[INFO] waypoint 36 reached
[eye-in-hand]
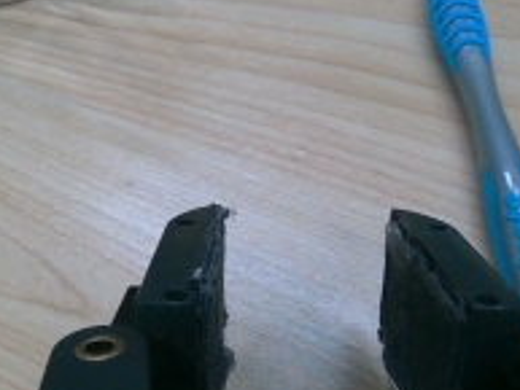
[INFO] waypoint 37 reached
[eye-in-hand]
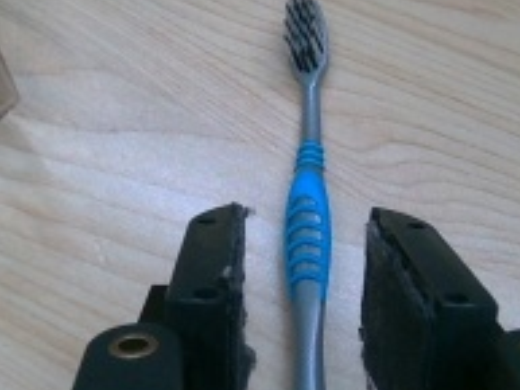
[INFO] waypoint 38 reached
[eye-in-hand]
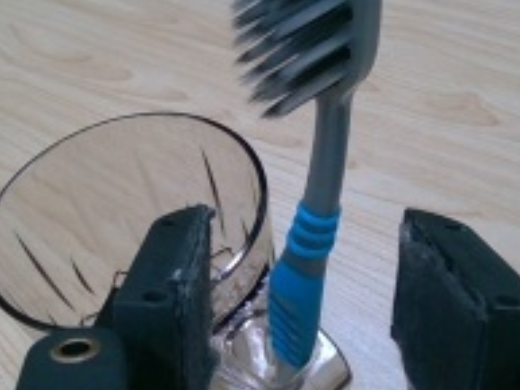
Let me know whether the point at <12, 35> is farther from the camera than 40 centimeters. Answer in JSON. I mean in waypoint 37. {"estimate": false}
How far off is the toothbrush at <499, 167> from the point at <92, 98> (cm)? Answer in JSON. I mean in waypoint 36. {"estimate_cm": 10.3}
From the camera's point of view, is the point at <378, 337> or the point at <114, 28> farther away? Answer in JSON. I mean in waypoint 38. {"estimate": "point at <114, 28>"}
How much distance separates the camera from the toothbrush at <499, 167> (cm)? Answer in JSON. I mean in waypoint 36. {"estimate_cm": 13.0}
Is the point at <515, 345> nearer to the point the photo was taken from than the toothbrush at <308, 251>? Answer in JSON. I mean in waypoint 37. {"estimate": true}
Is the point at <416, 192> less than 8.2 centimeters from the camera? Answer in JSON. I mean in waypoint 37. {"estimate": false}
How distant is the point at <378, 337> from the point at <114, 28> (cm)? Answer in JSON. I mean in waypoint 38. {"estimate_cm": 30.1}
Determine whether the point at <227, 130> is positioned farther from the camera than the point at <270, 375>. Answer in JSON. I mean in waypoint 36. {"estimate": true}
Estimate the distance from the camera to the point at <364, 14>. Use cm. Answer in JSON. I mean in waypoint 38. {"estimate_cm": 7.5}
